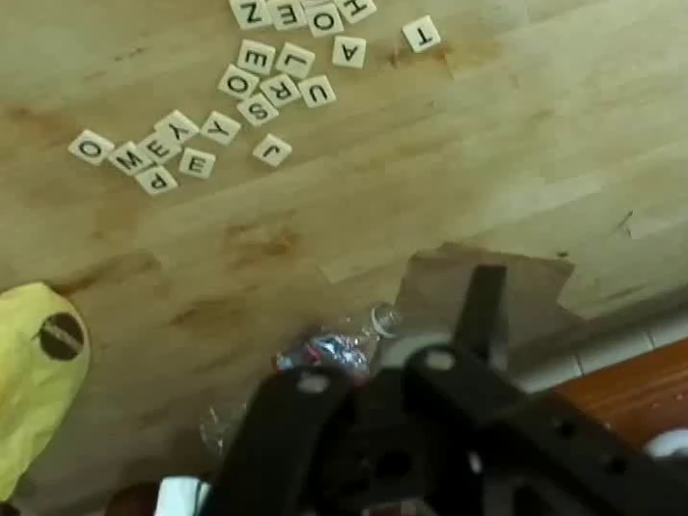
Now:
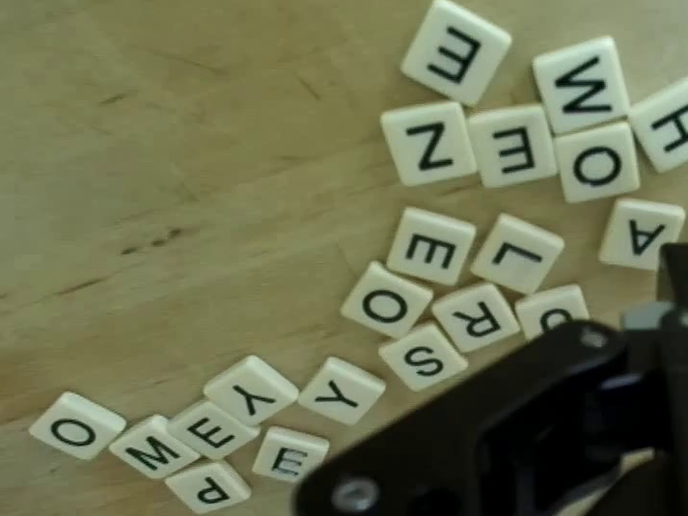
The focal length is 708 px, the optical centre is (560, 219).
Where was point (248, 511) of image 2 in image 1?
[177, 195]
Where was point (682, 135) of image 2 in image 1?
[357, 8]
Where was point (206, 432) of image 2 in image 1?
[155, 148]
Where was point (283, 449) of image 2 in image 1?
[193, 158]
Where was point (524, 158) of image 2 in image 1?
[292, 18]
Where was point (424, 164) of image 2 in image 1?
[249, 20]
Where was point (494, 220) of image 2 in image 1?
[283, 45]
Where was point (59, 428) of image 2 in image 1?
[83, 147]
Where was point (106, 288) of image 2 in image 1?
[106, 77]
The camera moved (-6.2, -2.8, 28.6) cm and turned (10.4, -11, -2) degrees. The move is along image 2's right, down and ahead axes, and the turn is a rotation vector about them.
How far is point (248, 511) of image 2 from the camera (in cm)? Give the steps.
Same point in image 1: (177, 195)
Lens distortion: small
Without the rotation = (177, 195) rotated by (-10.4, 11, 2) degrees = (335, 311)
Parallax in y = 311 - 511 = -200 px
Pixels from centre = 311 - 219 = 92 px
Depth = (focal length * move down - pixels from centre * move ahead) / parallax = (708 * (-2.8) - 92 * 28.6) / (-200) = (-1982.4 - 2631.2) / (-200) = -4613.6 / (-200) = 23.1 cm
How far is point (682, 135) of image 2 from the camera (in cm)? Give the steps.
Same point in image 1: (357, 8)
Lens distortion: small
Without the rotation = (357, 8) rotated by (-10.4, 11, 2) degrees = (508, 143)
Parallax in x = 508 - 682 = -174 px
Pixels from centre = 508 - 560 = -52 px
Depth = (focal length * move right - pixels from centre * move ahead) / parallax = (708 * (-6.2) - (-52) * 28.6) / (-174) = (-4389.6 - (-1487.2)) / (-174) = -2902.4 / (-174) = 16.7 cm
